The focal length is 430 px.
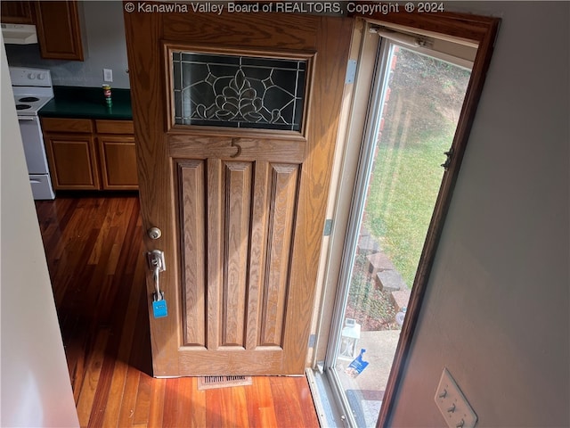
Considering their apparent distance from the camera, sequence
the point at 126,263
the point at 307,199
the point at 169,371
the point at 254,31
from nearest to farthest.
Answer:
the point at 254,31
the point at 307,199
the point at 169,371
the point at 126,263

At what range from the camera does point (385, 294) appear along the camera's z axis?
1.87 m

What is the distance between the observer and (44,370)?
1428mm

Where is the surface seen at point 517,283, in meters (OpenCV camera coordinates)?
(0.46, 0.14, 0.84)

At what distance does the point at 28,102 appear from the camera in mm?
3961

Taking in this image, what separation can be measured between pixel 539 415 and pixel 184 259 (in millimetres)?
1577

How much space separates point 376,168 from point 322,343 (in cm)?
110

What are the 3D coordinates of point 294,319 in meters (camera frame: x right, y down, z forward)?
(0.05, 0.56, 2.26)

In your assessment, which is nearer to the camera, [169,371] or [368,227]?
[368,227]

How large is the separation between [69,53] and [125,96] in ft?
2.02

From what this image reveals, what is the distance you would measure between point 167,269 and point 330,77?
3.79ft

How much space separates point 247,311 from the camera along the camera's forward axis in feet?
7.29

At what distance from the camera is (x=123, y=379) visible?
7.82 feet

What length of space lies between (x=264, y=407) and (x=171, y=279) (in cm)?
86

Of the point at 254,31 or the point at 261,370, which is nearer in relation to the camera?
the point at 254,31

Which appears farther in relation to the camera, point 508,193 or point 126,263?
point 126,263

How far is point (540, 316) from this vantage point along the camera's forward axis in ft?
2.56

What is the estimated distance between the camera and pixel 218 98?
5.74 feet

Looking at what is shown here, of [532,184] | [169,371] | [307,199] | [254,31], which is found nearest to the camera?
[532,184]

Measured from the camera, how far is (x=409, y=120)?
5.33 feet

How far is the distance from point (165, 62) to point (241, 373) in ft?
5.53

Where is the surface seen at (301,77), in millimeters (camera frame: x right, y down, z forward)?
(66, -548, 1719)

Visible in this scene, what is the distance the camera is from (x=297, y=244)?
6.73ft
